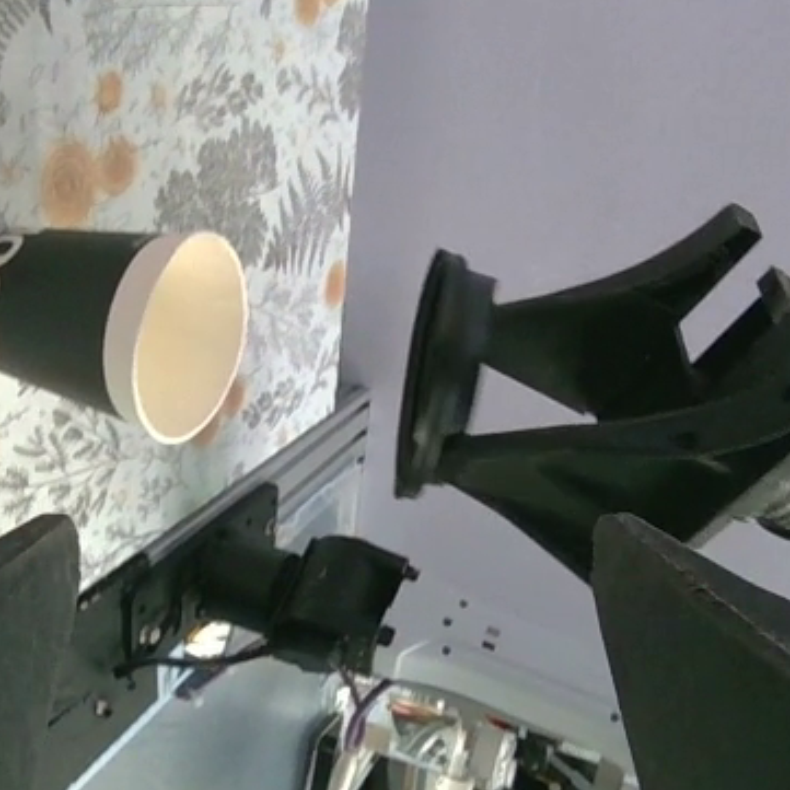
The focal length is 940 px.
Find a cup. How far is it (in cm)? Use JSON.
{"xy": [99, 314], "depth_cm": 36.8}
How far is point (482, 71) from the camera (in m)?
0.813
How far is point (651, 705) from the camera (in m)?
0.119
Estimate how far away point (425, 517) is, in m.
0.971
